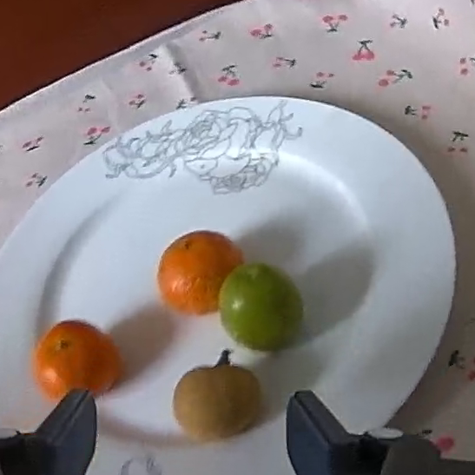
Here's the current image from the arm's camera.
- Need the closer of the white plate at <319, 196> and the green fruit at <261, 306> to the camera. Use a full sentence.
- Of the two, the white plate at <319, 196> and the green fruit at <261, 306>, the one nearest the camera is the green fruit.
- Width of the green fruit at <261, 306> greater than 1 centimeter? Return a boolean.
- True
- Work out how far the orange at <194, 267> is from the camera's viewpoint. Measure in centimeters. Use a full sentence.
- The orange at <194, 267> has a depth from the camera of 24.2 centimeters.
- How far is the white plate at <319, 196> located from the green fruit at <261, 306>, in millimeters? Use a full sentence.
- The vector from the white plate at <319, 196> to the green fruit at <261, 306> has a length of 76 millimeters.
